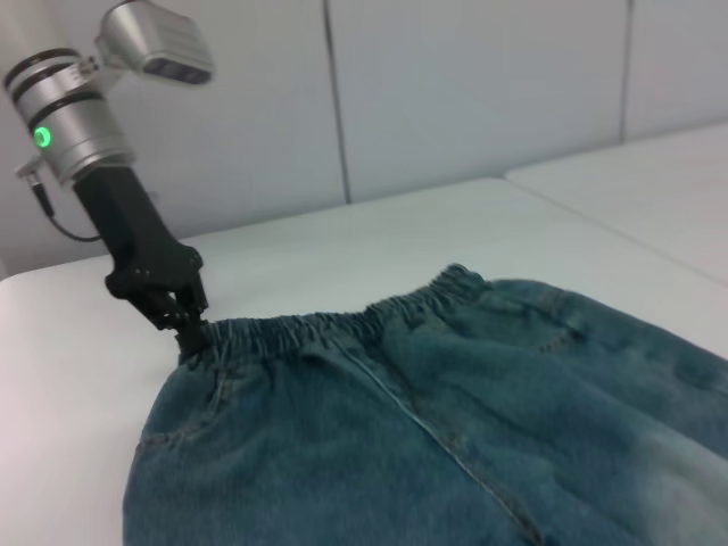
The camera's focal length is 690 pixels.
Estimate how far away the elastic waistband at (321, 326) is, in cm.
53.1
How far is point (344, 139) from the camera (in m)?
0.833
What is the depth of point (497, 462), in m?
0.369
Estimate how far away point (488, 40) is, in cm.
83.9
